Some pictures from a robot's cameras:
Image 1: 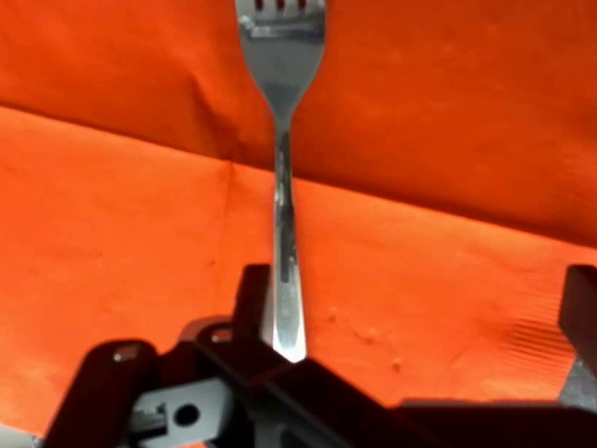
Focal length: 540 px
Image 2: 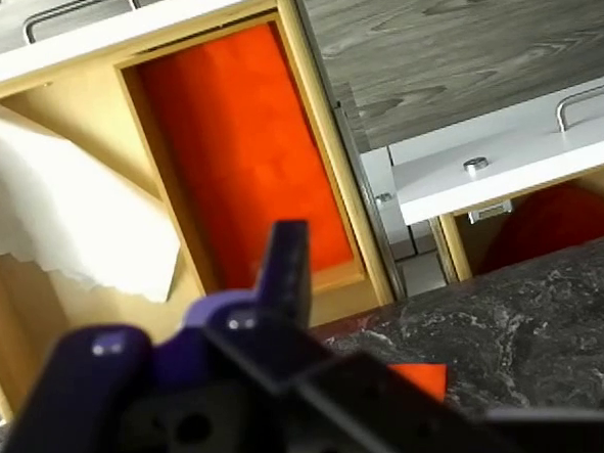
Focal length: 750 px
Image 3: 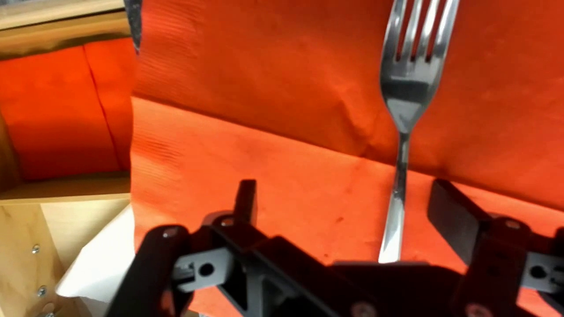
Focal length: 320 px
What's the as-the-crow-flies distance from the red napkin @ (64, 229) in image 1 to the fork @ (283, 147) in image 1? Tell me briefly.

About 8.3 centimetres.

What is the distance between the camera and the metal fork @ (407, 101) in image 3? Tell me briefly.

The depth is 14.2 centimetres.

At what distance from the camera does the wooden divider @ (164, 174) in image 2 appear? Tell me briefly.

Depth: 69.9 centimetres.

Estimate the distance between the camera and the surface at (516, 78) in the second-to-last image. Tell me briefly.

I'd estimate 142.0 centimetres.

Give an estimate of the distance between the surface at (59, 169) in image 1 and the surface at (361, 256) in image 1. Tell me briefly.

About 10.3 centimetres, straight-line.

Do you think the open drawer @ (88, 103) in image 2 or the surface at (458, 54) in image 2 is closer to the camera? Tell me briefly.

The open drawer @ (88, 103) in image 2 is in front.

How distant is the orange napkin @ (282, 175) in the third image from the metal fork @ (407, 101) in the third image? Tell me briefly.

About 6.9 centimetres, straight-line.

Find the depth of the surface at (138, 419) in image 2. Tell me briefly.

I'd estimate 10.9 centimetres.

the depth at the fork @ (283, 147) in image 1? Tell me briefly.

Close to 16.3 centimetres.

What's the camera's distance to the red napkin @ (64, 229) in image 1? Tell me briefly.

I'd say 18.7 centimetres.

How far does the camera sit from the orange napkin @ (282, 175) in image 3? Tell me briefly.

Roughly 16.5 centimetres.

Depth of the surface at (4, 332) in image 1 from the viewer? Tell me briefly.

I'd say 20.4 centimetres.

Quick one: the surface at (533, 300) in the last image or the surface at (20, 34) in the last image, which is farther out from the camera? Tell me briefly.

I think the surface at (20, 34) in the last image.

